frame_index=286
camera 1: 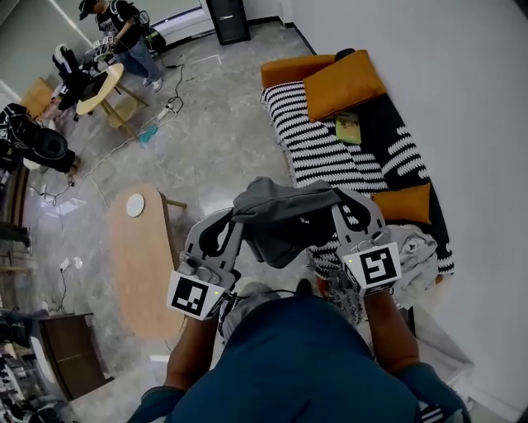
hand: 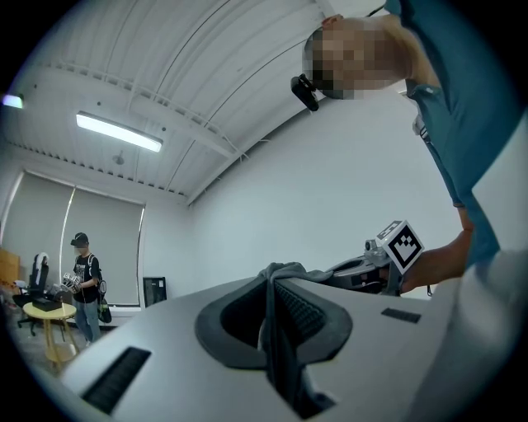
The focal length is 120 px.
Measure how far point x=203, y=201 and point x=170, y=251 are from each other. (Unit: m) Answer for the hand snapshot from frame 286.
1.25 meters.
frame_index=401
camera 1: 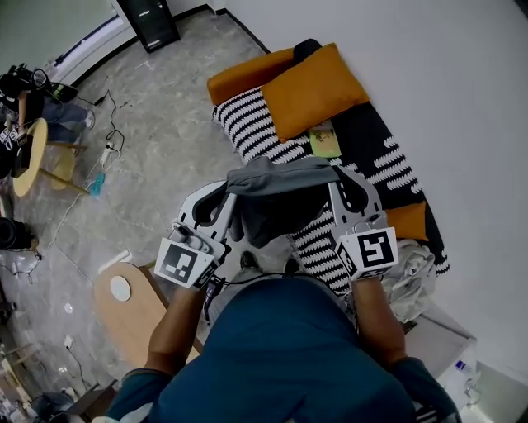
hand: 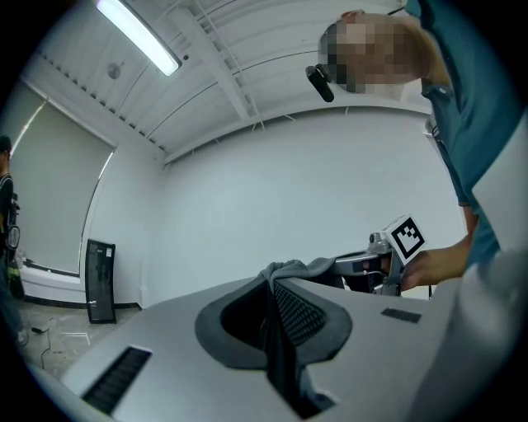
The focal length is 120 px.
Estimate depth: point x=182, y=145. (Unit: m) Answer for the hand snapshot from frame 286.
1.47 meters.
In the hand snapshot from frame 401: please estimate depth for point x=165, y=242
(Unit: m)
1.41 meters.
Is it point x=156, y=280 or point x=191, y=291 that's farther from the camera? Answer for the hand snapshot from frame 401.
Point x=156, y=280.
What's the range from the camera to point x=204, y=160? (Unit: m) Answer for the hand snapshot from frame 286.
1.84 meters.
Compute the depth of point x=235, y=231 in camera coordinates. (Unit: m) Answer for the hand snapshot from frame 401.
1.09 meters.
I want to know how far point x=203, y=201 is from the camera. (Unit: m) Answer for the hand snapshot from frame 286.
2.33 meters.
